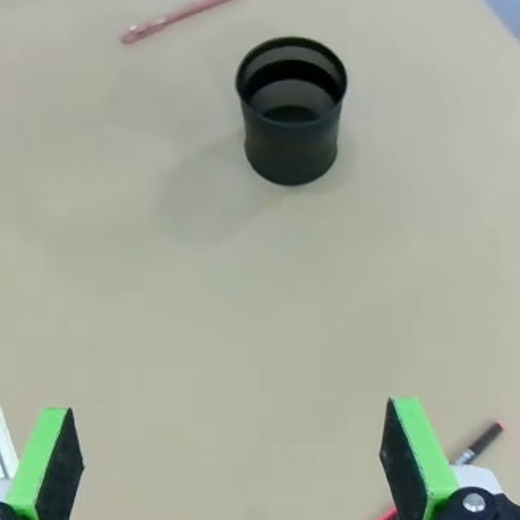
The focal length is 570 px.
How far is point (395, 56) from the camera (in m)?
0.525
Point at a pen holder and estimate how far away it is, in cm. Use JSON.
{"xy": [290, 81], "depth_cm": 46.4}
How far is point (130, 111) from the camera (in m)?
0.533
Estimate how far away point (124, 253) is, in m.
0.485
